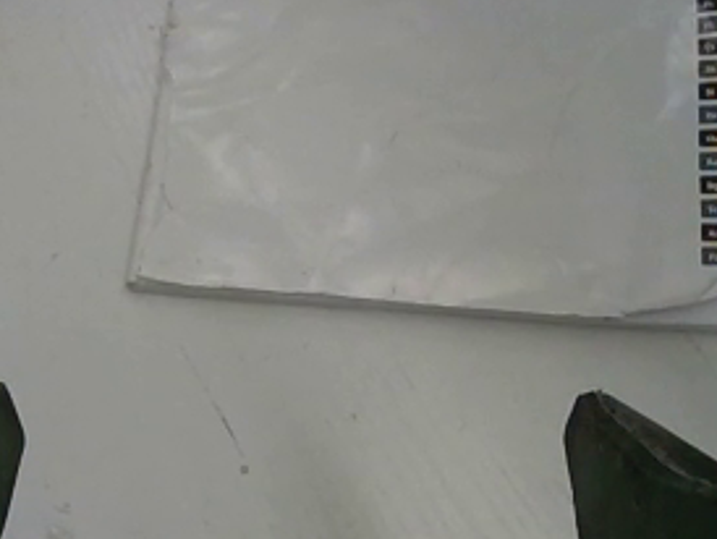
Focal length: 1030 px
### How far off is the Canon booklet near [438, 3] from whoever took this picture? Reply in plain English.
13.4 inches or so.

### Depth reading at the surface at [194, 90]? Reply in plain English.
It's about 13.1 inches away.

### Work out how far the surface at [451, 194] is from the camera's viewpoint. Reply in plain English.
Depth: 12.4 inches.

### what is distance between the surface at [98, 58] and the Canon booklet near [438, 3]
Reply in plain English.
They're about 4.5 inches apart.

### depth of the surface at [631, 312]
Reply in plain English.
Depth: 11.7 inches.

### Tell me the distance from the camera to the surface at [37, 3]. Reply in plain English.
Roughly 13.8 inches from the viewpoint.

### Quick one: depth of the surface at [174, 119]? Reply in plain English.
About 12.9 inches.

### depth from camera for the surface at [98, 58]
Reply in plain English.
Its depth is about 13.4 inches.

